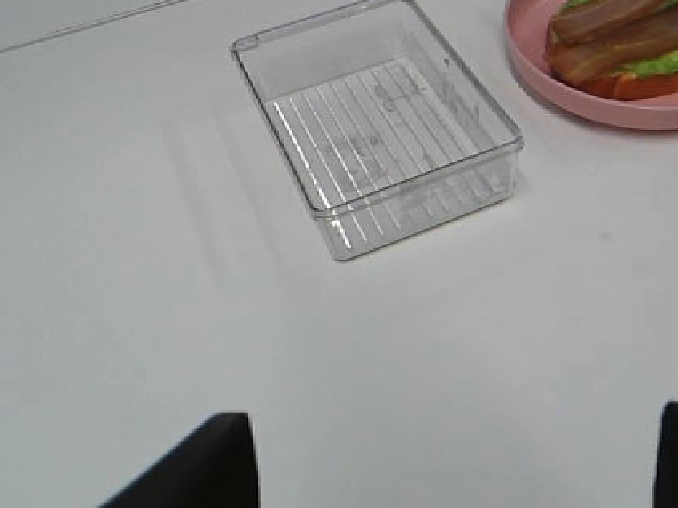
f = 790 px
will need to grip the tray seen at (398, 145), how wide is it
13.7 centimeters
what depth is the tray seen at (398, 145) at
54.2 centimeters
